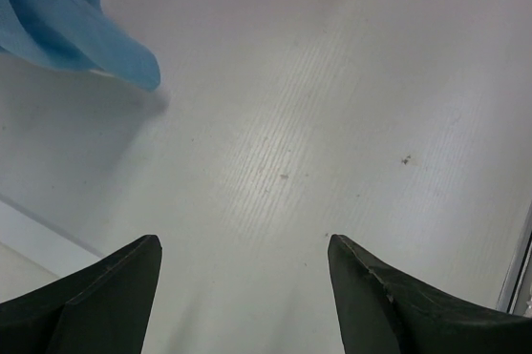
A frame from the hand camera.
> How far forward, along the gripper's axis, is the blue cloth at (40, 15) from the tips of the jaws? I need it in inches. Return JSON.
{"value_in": 4.7}
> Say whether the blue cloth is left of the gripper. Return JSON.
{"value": true}
